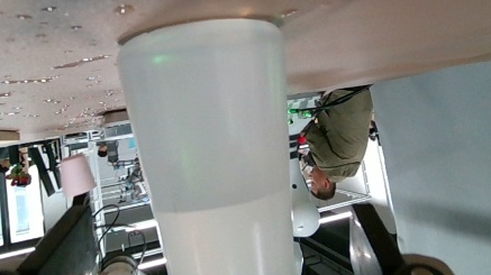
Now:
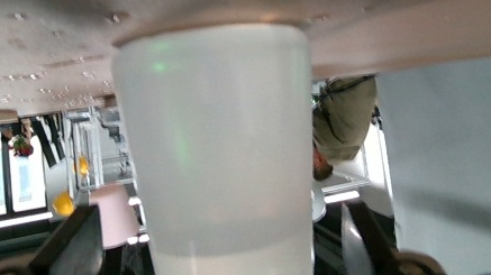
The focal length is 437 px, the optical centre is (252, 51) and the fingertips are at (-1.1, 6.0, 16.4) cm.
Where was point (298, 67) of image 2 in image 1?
[273, 60]
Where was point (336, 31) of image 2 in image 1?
[308, 30]
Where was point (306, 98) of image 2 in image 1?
[281, 89]
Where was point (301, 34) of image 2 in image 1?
[275, 28]
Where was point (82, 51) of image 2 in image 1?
[92, 48]
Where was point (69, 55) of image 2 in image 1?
[79, 54]
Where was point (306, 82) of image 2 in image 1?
[281, 74]
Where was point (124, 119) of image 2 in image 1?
[131, 112]
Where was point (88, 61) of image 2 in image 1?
[95, 61]
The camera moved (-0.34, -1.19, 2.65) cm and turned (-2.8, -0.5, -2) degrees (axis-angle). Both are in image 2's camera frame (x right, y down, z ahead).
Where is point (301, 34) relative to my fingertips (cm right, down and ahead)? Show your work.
In image 1: (275, 28)
Lens distortion: small
Corrected for the turn = (275, 28) rotated by (2.8, 0.5, 2) degrees = (280, 7)
Parallax in y = 7 - 34 = -27 px
Pixels from centre = 7 - 51 = -44 px
Depth = (focal length * move down - pixels from centre * move ahead) / parallax = (437 * (-1.19) - (-44) * 2.65) / (-27) = (-520.03 - (-116.6)) / (-27) = -403.43 / (-27) = 14.9 cm
Right of the camera = (x - centre x) * depth / focal length = (301 - 252) * 14.9 / 437 = 1.7 cm
Down from the camera = (y - centre y) * depth / focal length = (34 - 51) * 14.9 / 437 = -0.6 cm
From the fingertips = (right, down, depth) - fingertips = (1.7, -0.6, 14.9) - (-1.1, 6.0, 16.4) = (2.8, -6.6, -1.5) cm
If I closed now, would that point be between the fingertips? no
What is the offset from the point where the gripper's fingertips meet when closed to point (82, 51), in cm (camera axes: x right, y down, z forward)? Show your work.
In image 1: (92, 48)
Lens distortion: small
Corrected for the turn = (92, 48) rotated by (2.8, 0.5, 2) degrees = (97, 21)
Parallax in y = 21 - 51 = -30 px
Pixels from centre = 21 - 51 = -30 px
Depth = (focal length * move down - pixels from centre * move ahead) / parallax = (437 * (-1.19) - (-30) * 2.65) / (-30) = (-520.03 - (-79.5)) / (-30) = -440.53 / (-30) = 14.7 cm
Right of the camera = (x - centre x) * depth / focal length = (82 - 252) * 14.7 / 437 = -5.7 cm
Down from the camera = (y - centre y) * depth / focal length = (51 - 51) * 14.7 / 437 = 0.0 cm
From the fingertips = (right, down, depth) - fingertips = (-5.7, 0.0, 14.7) - (-1.1, 6.0, 16.4) = (-4.6, -6.0, -1.7) cm
If I closed now, would that point be between the fingertips? no
